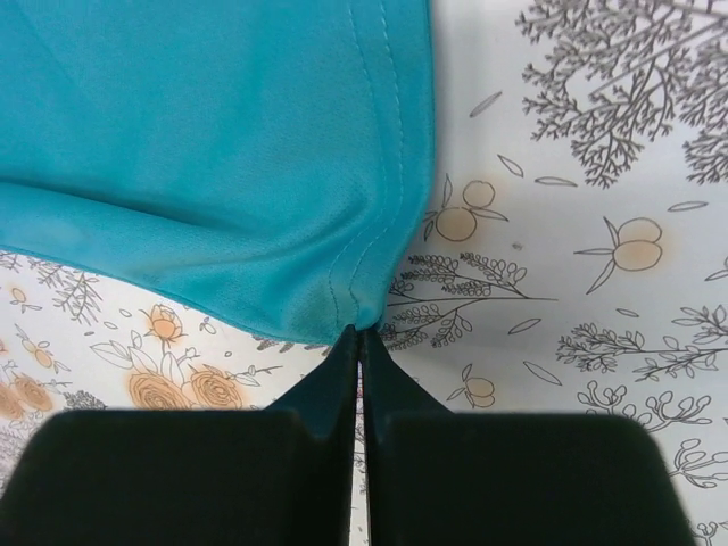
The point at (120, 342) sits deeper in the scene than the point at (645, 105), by 11.1 cm.
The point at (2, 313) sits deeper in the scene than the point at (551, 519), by 20.5 cm.
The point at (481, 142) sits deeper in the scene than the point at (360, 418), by 4.0 cm.
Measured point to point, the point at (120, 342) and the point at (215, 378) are 5.3 cm apart.
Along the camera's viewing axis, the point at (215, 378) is 19.9 cm out.
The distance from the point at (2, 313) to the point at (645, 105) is 29.4 cm.
